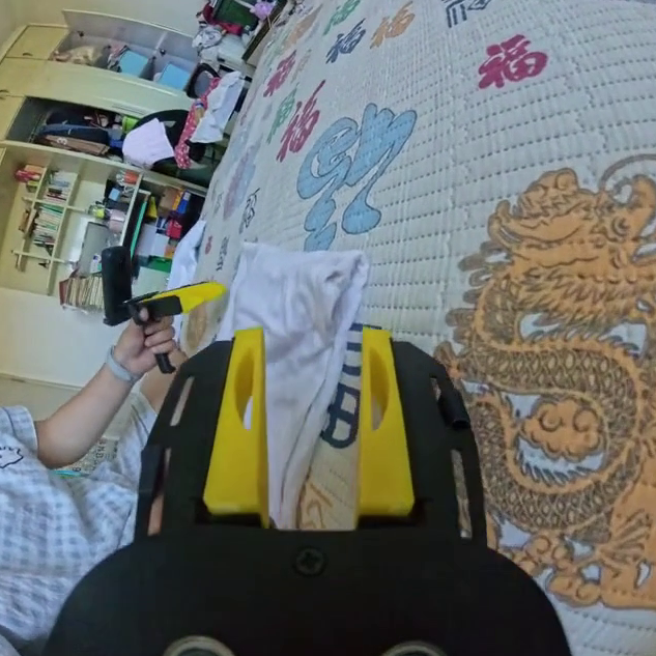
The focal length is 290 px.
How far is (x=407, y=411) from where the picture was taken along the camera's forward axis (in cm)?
8.1

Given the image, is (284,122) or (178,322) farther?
(178,322)

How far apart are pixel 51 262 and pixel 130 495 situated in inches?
107.92

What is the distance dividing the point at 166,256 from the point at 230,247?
2.276 m

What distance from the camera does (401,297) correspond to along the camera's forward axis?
0.155m

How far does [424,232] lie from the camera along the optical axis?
5.85 inches

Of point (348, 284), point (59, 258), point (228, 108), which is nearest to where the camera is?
point (348, 284)

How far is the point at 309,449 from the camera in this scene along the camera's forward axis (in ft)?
0.639

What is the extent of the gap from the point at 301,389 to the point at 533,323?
0.532 feet

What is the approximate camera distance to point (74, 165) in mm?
1631

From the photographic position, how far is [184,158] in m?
1.292

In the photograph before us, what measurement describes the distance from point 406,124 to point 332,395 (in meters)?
0.191

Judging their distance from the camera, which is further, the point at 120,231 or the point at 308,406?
the point at 120,231

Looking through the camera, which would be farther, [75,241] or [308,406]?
[75,241]

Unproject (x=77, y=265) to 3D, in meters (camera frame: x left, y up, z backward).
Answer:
(2.235, 0.576, -1.980)

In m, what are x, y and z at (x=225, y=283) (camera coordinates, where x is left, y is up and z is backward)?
(0.164, 0.072, -0.447)

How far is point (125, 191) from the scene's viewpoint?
1.913m

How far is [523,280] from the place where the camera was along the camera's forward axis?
10.2 cm

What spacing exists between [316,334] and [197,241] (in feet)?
2.255

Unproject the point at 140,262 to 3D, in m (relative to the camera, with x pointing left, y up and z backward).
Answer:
(1.605, 0.573, -2.155)

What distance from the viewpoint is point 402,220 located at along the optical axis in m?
0.164

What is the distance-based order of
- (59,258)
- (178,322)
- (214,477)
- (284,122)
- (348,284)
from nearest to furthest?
(214,477) < (348,284) < (284,122) < (178,322) < (59,258)

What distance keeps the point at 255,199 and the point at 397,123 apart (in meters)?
0.275
